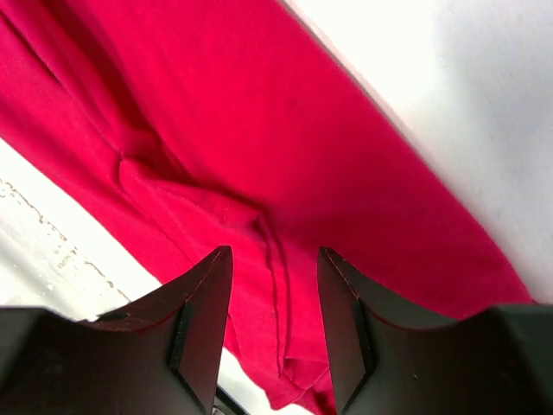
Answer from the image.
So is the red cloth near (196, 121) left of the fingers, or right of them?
Left
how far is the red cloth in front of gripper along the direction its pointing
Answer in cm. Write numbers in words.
Five centimetres
